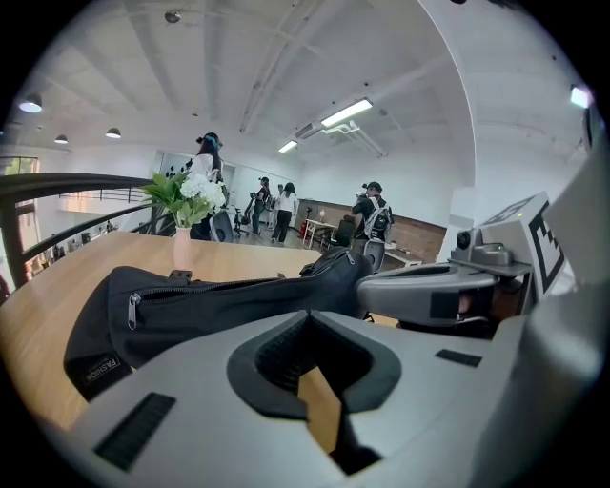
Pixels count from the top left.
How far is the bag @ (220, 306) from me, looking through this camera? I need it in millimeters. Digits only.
126
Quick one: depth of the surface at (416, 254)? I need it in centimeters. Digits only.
229.0
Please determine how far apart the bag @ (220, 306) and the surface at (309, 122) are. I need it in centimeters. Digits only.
452.3
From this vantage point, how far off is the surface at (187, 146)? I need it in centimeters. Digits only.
343.1
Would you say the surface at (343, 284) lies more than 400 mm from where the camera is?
no
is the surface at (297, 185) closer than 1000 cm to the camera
yes
